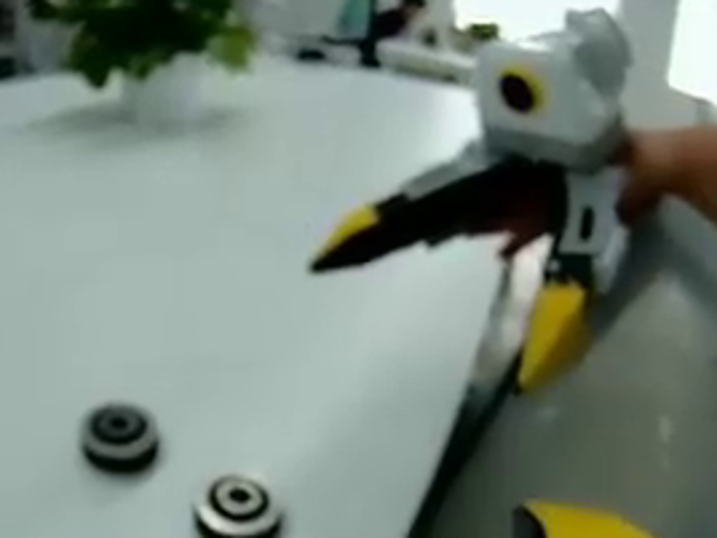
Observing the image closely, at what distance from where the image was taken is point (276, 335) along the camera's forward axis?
41.7 cm

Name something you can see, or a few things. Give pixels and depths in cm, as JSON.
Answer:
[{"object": "potted green plant", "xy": [156, 30], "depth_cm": 78.4}]

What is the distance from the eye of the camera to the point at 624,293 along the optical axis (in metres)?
0.320

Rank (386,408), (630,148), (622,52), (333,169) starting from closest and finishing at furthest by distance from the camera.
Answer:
(622,52)
(630,148)
(386,408)
(333,169)

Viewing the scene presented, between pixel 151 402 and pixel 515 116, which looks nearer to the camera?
pixel 515 116

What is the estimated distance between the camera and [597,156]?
271mm

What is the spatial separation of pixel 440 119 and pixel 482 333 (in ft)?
2.941

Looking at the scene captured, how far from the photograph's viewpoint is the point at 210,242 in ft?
1.753

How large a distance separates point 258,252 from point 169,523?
1.025 feet

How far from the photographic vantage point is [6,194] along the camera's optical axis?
0.553 m

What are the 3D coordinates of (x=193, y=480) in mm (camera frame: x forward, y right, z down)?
(280, -83, 114)

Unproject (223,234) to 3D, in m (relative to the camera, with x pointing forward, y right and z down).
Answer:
(0.554, -0.134, -0.035)

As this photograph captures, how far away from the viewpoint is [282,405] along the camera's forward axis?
35.1 cm

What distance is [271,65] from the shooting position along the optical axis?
5.468 feet

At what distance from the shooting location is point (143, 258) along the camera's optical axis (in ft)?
1.578

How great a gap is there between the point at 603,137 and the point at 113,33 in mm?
774

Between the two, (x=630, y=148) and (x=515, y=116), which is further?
(x=630, y=148)

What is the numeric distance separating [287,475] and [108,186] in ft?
1.503
